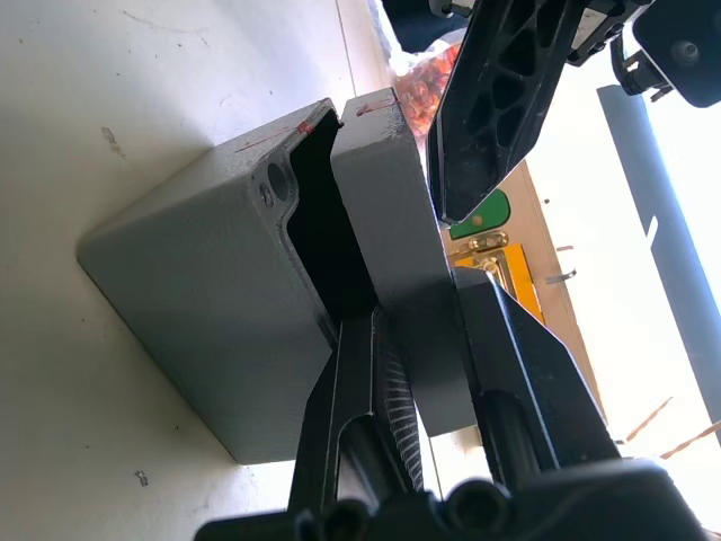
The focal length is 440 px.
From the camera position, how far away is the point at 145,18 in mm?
128

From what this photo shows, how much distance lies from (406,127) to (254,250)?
0.04 meters

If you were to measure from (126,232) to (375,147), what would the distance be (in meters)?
0.05

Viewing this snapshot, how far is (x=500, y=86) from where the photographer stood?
0.350ft

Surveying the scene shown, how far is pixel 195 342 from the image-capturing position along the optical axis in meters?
0.09

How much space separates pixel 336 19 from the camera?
373 mm

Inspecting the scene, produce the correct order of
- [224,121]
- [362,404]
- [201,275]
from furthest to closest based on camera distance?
[224,121] > [201,275] > [362,404]

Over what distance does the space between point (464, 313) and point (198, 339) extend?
0.183 feet

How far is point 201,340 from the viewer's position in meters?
0.09

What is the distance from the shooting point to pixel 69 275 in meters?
0.08

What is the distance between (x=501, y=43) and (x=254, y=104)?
11.8cm

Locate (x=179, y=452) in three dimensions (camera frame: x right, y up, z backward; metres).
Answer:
(-0.042, -0.042, -0.099)

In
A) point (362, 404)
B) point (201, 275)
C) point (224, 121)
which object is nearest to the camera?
point (362, 404)

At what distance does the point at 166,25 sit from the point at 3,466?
0.13 m

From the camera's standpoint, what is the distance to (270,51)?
0.22m

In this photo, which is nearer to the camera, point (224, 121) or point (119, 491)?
point (119, 491)

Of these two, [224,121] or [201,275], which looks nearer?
[201,275]

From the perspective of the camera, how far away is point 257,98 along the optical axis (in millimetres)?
194

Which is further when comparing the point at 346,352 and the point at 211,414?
the point at 211,414

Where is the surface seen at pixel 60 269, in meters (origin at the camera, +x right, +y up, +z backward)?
(-0.058, -0.001, -0.083)

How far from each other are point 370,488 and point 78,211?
0.08m

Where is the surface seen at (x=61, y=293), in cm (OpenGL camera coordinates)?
(-5.7, -0.5, -8.2)

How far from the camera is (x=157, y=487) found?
3.59 inches
